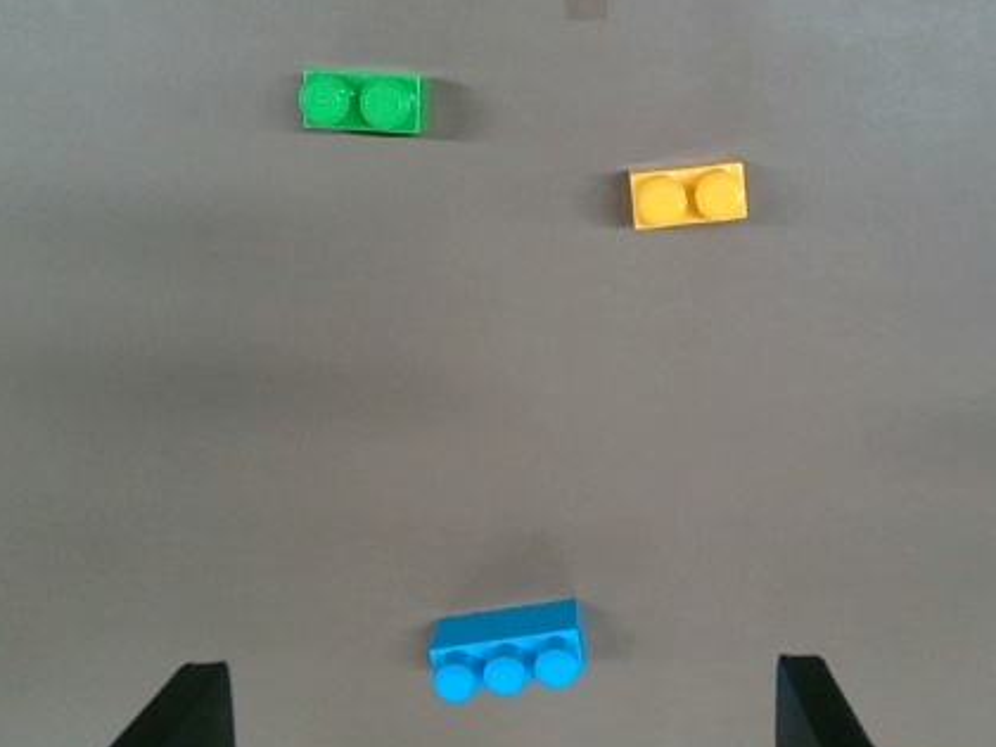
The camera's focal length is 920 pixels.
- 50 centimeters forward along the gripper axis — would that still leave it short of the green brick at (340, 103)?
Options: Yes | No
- No
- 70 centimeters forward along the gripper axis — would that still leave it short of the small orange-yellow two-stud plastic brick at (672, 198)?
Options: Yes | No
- No
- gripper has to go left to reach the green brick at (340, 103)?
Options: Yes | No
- Yes
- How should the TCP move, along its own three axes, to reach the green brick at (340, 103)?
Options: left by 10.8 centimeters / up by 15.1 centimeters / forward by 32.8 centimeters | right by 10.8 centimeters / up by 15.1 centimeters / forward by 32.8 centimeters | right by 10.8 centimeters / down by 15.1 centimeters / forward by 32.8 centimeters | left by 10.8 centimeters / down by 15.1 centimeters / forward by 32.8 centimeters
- left by 10.8 centimeters / up by 15.1 centimeters / forward by 32.8 centimeters
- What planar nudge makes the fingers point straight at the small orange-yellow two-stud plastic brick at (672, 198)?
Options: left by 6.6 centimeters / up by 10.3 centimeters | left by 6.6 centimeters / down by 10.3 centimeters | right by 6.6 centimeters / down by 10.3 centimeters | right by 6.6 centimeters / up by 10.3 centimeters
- right by 6.6 centimeters / up by 10.3 centimeters
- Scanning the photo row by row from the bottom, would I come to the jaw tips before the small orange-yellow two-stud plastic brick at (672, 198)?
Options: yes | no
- yes
